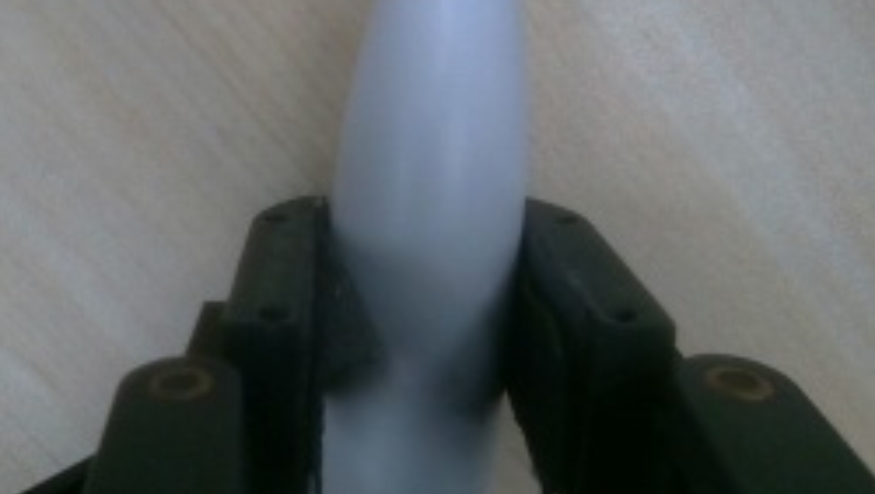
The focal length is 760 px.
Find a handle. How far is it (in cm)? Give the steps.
Pixel: (439, 117)
Edges: (330, 201), (522, 213)
Size in the image = √((522 − 330)² + (213 − 201)²) = 192 px
True size ≈ 2.2 cm
Distance = focal length × true size / size in the image = 760 × 2.2 / 192 = 8.7 cm
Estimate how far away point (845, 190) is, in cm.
10.9
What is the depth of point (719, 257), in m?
0.112
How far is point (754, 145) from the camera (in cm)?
10.8
